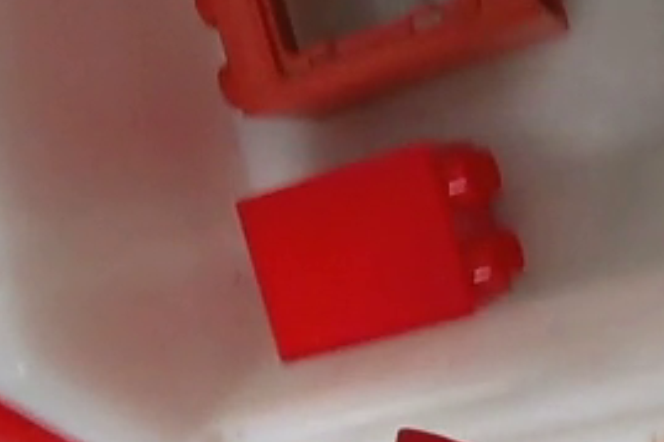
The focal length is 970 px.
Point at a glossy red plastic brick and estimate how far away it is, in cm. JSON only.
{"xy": [381, 248], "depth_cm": 16.8}
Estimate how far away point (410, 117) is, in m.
0.200
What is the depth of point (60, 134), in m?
0.150
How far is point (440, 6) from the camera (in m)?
0.165
